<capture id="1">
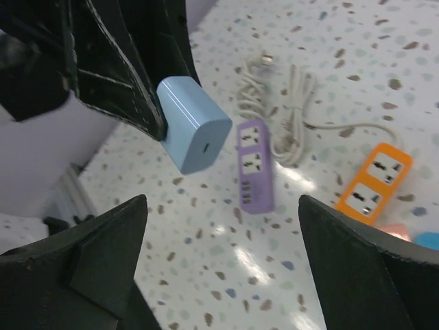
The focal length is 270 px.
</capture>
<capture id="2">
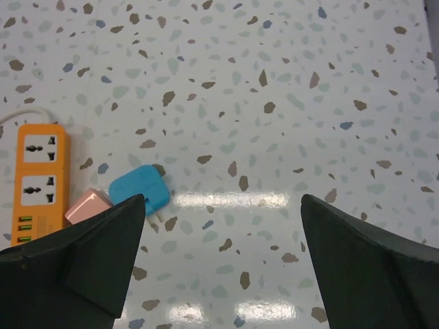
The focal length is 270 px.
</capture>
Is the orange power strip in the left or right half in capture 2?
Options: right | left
left
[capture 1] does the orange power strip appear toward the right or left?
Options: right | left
right
